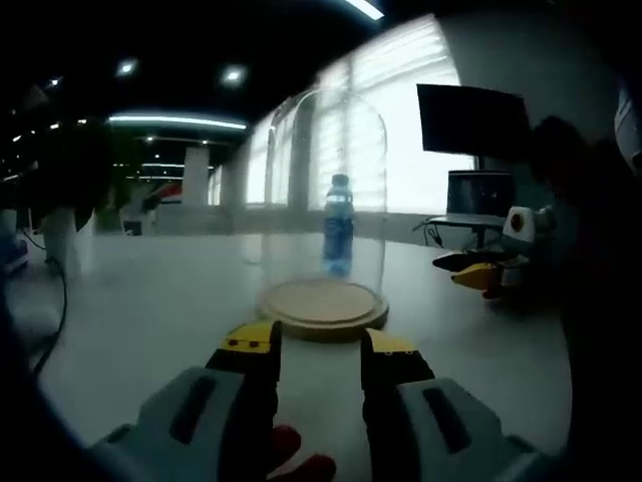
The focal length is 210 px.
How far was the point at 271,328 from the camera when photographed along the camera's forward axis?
10.1 cm

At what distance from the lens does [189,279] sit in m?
0.33

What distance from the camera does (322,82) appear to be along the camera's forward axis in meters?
2.24

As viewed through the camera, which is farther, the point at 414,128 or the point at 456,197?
the point at 414,128

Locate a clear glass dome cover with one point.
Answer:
[322,191]

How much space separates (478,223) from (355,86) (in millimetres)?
1921

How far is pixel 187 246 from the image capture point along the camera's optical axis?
658 millimetres

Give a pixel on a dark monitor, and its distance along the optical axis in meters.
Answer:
[472, 118], 0.732 meters

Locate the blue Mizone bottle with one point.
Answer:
[339,225]

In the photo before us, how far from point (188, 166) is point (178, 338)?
5178 millimetres

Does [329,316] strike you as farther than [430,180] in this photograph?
No

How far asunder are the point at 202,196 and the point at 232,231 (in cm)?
405.1

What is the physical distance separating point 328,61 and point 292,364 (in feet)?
10.26

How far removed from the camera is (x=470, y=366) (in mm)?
131

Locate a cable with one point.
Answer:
[64, 301]

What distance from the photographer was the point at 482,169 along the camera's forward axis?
30.94 inches

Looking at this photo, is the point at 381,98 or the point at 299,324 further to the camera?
the point at 381,98

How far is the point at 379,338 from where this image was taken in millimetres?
98

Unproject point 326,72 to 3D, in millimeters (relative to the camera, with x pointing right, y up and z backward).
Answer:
(-10, 2103, -2179)

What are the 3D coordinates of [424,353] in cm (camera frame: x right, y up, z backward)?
(9.3, -11.4, -16.5)

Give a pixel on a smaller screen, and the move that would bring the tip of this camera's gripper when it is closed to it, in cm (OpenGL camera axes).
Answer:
(479,191), offset (72.8, 25.6, -68.0)

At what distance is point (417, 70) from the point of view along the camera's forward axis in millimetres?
1237
